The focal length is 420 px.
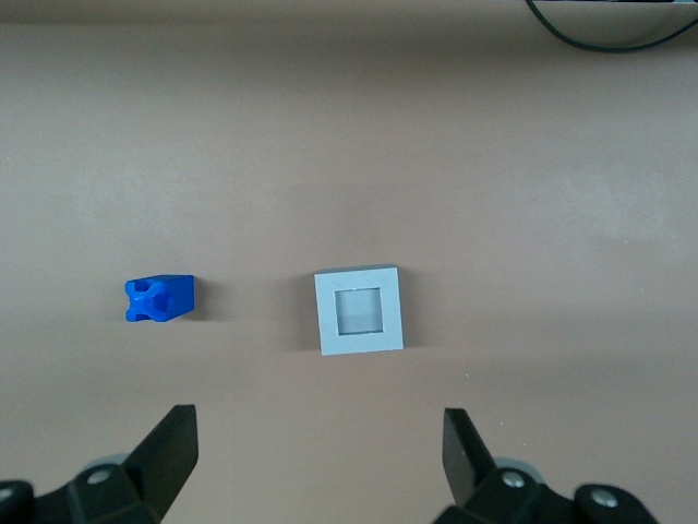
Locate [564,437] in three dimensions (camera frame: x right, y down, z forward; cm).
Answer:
(27.7, 23.0, 54.9)

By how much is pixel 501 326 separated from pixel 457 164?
21.5cm

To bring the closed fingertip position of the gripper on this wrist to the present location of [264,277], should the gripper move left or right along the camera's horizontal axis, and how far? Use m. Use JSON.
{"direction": "left", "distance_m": 0.105}

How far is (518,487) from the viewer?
9.4 cm

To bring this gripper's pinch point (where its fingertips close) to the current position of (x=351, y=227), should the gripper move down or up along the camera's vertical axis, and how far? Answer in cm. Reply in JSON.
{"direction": "up", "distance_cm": 9.8}

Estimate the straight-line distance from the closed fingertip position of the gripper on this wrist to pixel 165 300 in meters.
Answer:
0.37

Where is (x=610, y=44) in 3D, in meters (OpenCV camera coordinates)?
(0.321, -0.274, 0.521)

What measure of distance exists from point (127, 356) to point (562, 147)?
2.034 feet

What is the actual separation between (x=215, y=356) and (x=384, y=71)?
16.60 inches

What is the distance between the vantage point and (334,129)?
52.7 centimetres

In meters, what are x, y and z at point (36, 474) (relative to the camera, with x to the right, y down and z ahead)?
(-0.420, 0.280, 0.552)

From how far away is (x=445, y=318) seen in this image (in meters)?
0.54

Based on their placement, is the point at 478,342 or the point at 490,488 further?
the point at 478,342

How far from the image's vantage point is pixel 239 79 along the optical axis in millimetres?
523

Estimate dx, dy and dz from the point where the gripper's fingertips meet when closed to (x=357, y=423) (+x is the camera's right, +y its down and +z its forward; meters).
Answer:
(0.014, 0.157, 0.394)

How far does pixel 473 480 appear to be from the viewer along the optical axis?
10.8 cm

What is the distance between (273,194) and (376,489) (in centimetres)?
40.9

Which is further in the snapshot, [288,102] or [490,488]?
[288,102]

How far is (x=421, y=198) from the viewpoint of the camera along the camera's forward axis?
53.2 cm

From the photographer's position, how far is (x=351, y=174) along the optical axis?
530 mm

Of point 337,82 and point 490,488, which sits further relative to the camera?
point 337,82

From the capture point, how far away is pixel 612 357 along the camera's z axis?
0.54m

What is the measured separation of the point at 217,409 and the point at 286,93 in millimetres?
416

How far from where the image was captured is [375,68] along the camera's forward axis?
52.3 cm

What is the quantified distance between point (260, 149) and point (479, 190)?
281 mm
